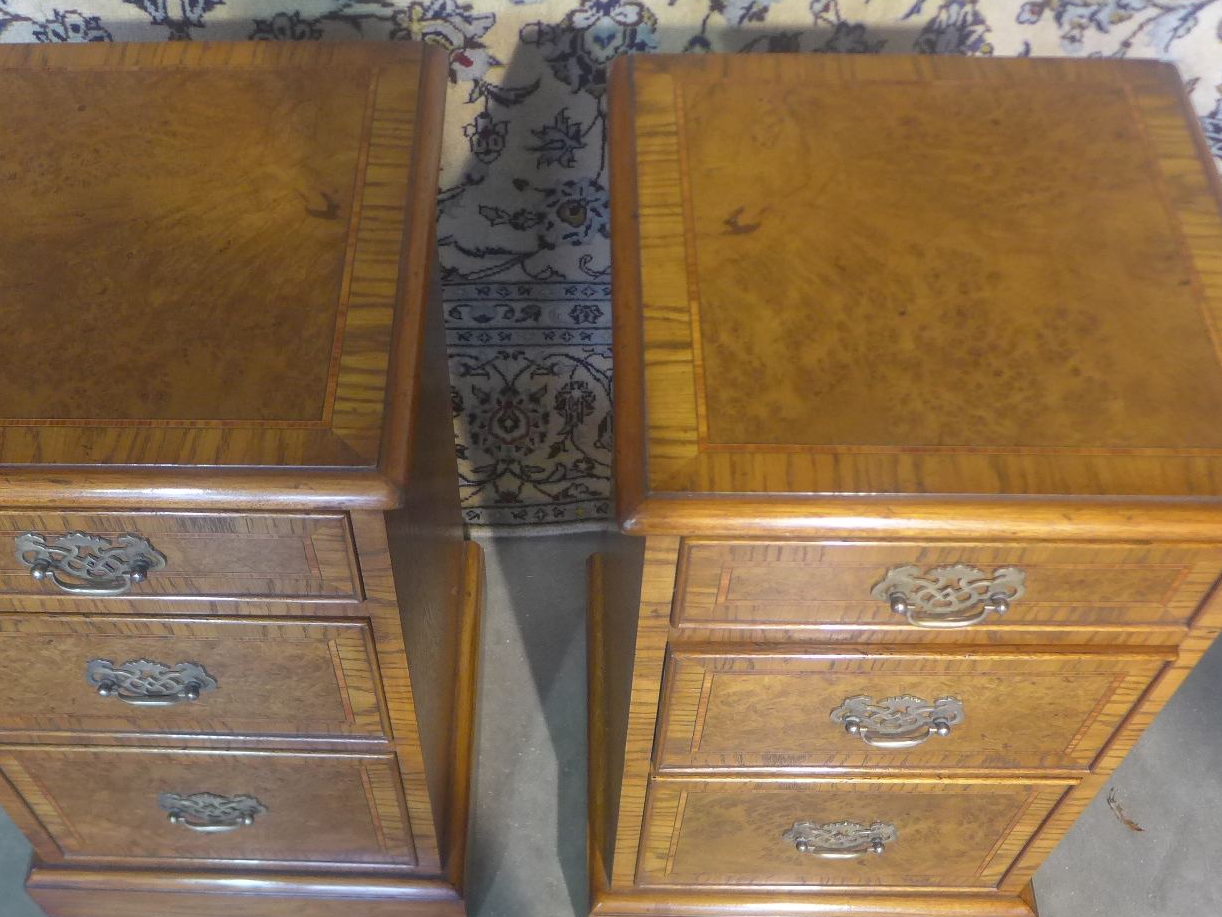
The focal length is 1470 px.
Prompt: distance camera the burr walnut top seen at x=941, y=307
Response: The camera is 96.1 centimetres from the burr walnut top seen at x=941, y=307.

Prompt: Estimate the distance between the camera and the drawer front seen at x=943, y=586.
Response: Estimated at 95.1 centimetres.

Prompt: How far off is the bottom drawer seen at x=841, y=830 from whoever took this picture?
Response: It's about 123.6 centimetres away.

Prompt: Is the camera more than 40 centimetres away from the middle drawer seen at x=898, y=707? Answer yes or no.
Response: yes

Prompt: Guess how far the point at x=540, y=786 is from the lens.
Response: Looks like 154.1 centimetres.

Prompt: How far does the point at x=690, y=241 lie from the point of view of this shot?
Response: 99.0 centimetres, roughly.

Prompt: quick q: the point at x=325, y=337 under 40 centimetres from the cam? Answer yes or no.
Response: no

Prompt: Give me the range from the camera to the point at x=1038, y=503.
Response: I'd say 87.0 centimetres.

